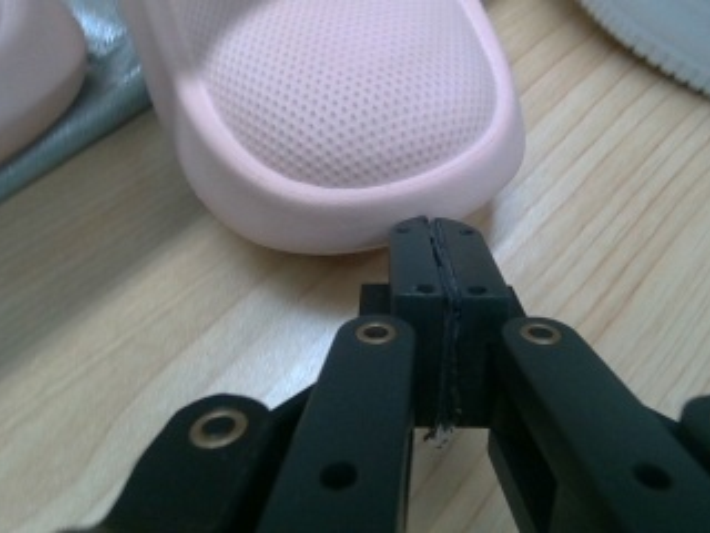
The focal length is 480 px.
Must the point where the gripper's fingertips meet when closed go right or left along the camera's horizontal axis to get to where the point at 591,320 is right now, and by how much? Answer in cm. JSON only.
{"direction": "right", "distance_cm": 4.7}

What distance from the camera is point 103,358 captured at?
12.3cm

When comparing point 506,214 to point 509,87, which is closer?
point 509,87

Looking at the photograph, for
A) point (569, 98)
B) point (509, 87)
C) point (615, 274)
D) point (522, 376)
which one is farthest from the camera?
point (569, 98)

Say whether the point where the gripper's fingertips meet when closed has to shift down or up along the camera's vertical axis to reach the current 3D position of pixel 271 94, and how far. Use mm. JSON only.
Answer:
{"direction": "up", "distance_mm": 33}

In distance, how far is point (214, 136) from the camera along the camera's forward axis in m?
0.109

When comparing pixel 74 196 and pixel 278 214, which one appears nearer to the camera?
pixel 278 214

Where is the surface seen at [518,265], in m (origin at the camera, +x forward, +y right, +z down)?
(0.129, 0.045, 0.000)

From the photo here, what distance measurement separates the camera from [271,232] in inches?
4.43

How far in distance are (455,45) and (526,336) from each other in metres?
0.068

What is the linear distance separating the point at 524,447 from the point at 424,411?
17 mm

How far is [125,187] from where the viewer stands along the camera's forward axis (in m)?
0.143

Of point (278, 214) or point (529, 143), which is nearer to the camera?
point (278, 214)

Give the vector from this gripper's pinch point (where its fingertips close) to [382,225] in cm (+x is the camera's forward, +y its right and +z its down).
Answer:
(-0.7, -0.9, -0.4)

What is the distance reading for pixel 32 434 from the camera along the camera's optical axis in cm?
11.6

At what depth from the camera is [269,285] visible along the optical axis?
129mm

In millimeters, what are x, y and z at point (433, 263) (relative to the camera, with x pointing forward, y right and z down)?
(84, 14, -1)

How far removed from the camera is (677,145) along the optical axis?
14.4cm

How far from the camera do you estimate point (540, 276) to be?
12.7cm

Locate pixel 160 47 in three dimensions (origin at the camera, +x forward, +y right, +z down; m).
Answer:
(0.111, -0.043, -0.048)

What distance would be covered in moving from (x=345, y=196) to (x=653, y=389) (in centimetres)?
8.9

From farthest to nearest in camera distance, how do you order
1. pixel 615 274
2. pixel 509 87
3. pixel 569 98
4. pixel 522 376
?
pixel 569 98, pixel 615 274, pixel 509 87, pixel 522 376

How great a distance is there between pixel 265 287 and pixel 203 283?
16 millimetres

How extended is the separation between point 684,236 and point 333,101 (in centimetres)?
10.7

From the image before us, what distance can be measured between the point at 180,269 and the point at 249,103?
49mm

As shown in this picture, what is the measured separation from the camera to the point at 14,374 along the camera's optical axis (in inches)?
4.80

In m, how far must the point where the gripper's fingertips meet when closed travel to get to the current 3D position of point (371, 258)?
0.026
